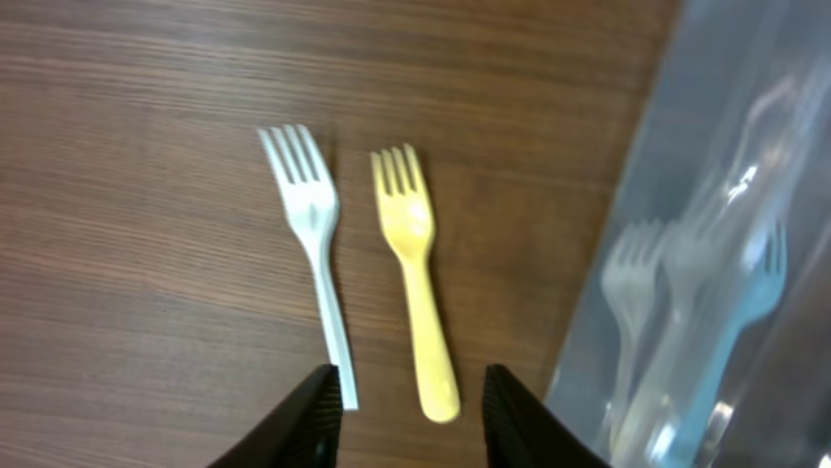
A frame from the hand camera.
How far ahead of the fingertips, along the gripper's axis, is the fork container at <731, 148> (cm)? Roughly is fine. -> 13
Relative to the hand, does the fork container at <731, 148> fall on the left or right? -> right
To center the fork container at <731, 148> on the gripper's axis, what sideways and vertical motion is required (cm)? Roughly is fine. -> 15 to the right; 2 up
